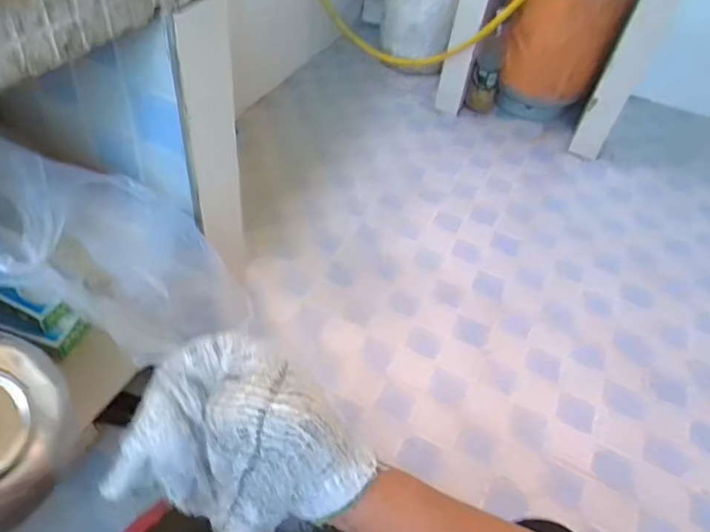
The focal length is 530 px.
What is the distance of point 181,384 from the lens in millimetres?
346

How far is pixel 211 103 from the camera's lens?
22.19 inches

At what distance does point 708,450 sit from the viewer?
101.1 centimetres

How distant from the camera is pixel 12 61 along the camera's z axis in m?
0.338

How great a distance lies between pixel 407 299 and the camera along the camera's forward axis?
1.131 m

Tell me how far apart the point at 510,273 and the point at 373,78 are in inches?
32.87

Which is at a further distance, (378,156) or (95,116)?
(378,156)

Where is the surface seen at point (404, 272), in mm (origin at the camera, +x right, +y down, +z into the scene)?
(103, 12, 1152)

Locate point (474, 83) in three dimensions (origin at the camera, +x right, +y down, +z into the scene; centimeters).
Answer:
(34.5, -53.5, 155.8)

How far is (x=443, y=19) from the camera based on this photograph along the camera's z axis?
5.322 feet

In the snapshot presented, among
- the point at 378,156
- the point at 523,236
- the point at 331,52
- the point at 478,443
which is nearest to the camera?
the point at 478,443

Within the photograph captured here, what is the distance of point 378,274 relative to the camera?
1.168 m

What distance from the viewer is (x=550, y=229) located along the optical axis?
133.8 centimetres

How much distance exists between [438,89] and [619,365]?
931 mm

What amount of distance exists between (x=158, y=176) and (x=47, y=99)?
165 millimetres

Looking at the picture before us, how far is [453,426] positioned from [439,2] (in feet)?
4.169

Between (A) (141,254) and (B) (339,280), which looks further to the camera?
(B) (339,280)

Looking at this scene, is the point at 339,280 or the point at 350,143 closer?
the point at 339,280

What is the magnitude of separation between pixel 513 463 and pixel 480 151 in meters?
0.865

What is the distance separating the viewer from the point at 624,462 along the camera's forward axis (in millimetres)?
987

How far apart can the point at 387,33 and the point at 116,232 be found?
1.474 meters

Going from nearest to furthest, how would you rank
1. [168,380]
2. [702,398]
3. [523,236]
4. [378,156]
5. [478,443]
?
[168,380]
[478,443]
[702,398]
[523,236]
[378,156]

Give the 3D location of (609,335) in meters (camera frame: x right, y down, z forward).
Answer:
(0.515, 0.138, 1.139)
